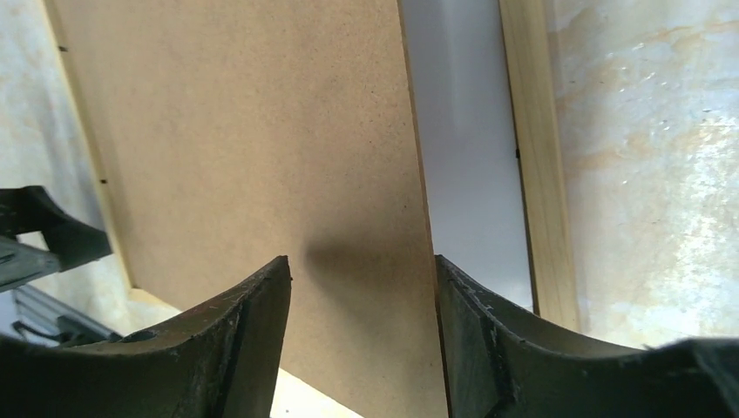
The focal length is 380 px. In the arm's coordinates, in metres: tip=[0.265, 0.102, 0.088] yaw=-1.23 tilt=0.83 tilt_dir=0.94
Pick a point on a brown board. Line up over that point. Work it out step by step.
Brown board: pixel (245, 104)
Going straight down, the gripper lands at: (359, 263)
Offset right in the image: about -0.065 m
Offset up in the image: about 0.062 m
Image right, in the arm's axes = (cos(yaw), sin(yaw)) = (cos(-1.23), sin(-1.23)) = (0.334, -0.942)
Image up, in the arm's axes = (-sin(yaw), cos(yaw)) = (0.942, 0.334)
Move = offset right * image right + offset up * image up = -0.065 * (0.334, -0.942) + 0.062 * (0.942, 0.334) = (0.037, 0.082) m
Goal = tip + move = (0.265, 0.102) + (0.037, 0.082) = (0.302, 0.184) m
Distance to move = sqrt(0.037^2 + 0.082^2) = 0.090 m
Lined up before moving (within 0.02 m)? 0.090 >= 0.02, so no
